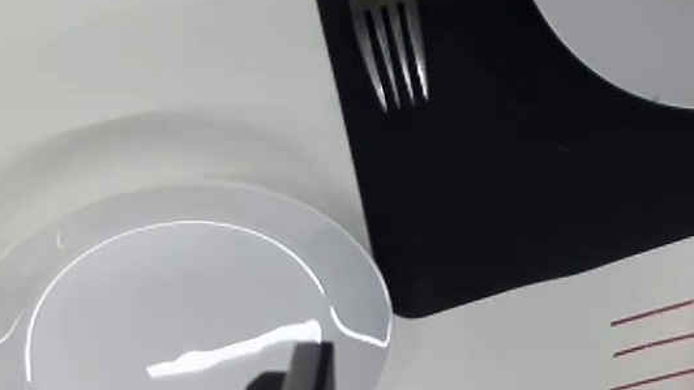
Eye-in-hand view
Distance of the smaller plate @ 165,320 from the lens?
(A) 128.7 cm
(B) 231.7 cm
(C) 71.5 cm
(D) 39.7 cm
D
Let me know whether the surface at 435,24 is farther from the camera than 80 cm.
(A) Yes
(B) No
B
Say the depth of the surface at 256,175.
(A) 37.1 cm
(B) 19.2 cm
A
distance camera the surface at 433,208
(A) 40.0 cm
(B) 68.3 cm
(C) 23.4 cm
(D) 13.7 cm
A
